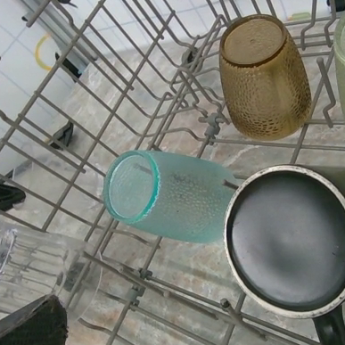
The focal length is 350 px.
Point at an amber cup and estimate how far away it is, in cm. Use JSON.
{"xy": [264, 76], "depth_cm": 24.4}
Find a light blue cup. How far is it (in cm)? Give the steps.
Position in the image: (170, 194)
Edge pixels: (156, 235), (178, 154)
Size in pixels = √((178 − 156)² + (235 − 154)²) = 84 px
True size ≈ 6.4 cm
Distance = focal length × true size / size in pixels = 350 × 6.4 / 84 = 26.7 cm
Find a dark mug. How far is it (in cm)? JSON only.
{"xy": [307, 239], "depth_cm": 18.0}
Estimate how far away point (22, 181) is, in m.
0.614
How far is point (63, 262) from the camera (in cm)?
30.7
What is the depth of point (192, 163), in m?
0.275
